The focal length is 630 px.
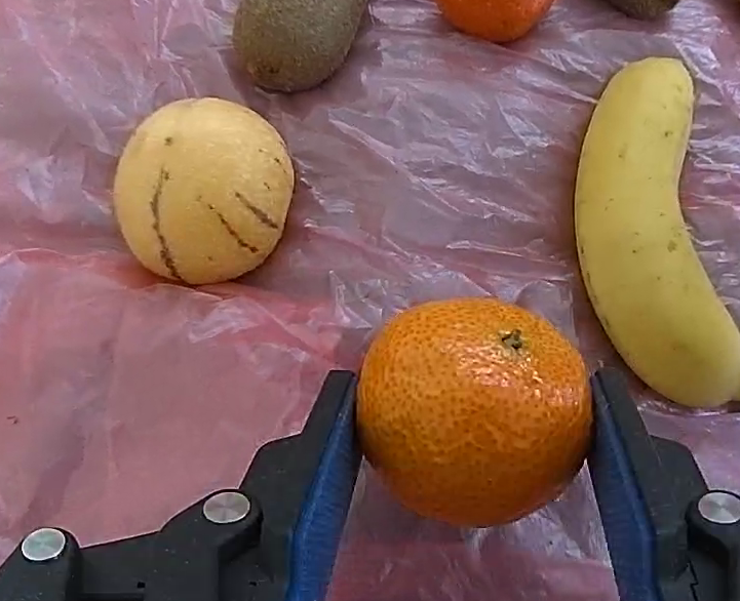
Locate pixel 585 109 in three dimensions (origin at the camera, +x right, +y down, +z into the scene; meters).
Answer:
(0.069, -0.062, 0.190)

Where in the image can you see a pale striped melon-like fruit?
[204, 191]

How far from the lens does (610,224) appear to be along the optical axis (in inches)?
6.30

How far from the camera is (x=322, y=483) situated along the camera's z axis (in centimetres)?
9.0

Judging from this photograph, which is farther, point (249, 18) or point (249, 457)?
point (249, 18)

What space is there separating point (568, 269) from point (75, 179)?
0.15m

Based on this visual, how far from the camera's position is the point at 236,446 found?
0.456 feet

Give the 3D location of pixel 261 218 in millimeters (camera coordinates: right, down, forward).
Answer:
(-29, -21, 164)

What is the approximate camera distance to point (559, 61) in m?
0.20

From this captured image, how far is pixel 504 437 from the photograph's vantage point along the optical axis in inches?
3.83

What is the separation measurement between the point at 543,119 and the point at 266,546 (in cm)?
15.7

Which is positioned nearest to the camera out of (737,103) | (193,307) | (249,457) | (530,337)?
(530,337)

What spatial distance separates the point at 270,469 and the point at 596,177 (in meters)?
0.12

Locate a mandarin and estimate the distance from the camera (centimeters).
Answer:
(473, 411), 9.8 centimeters

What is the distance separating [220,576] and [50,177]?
15.4cm

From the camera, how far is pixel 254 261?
0.17 m

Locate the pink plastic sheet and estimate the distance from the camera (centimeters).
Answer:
(55, 47), 19.9 centimeters

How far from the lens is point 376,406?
10.8 centimetres

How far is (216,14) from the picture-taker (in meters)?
0.20

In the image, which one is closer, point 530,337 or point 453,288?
point 530,337
